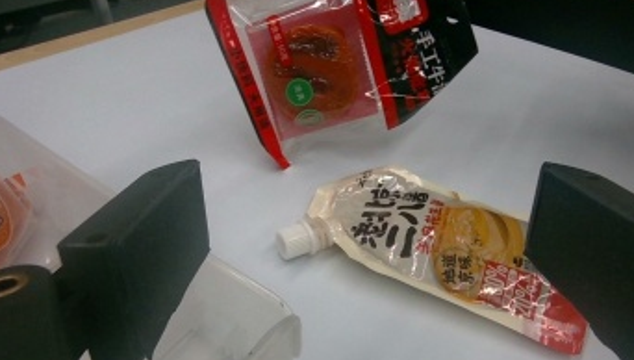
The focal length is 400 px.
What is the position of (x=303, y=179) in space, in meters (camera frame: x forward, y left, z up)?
(0.275, 0.009, 0.000)

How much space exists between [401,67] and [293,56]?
6.7cm

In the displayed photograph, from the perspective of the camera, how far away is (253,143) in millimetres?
302

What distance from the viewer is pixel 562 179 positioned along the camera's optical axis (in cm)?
8.5

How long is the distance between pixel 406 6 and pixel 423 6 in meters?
0.011

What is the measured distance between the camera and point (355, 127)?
0.901 ft

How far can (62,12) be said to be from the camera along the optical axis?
6.170 feet

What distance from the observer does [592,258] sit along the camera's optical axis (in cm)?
7.7

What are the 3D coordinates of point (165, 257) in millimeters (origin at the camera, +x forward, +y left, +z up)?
(80, 29, -15)

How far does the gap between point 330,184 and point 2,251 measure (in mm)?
172

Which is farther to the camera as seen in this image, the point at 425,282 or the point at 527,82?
the point at 527,82

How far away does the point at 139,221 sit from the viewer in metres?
0.071

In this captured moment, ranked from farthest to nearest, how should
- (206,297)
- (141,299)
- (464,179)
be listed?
(464,179)
(206,297)
(141,299)

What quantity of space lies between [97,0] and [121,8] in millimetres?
525

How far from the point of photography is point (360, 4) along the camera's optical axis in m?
0.236

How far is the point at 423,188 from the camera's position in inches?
10.36

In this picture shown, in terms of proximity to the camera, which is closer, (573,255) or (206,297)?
(573,255)

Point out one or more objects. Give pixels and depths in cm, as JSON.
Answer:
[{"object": "spouted pouch", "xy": [440, 255], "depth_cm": 21.2}]
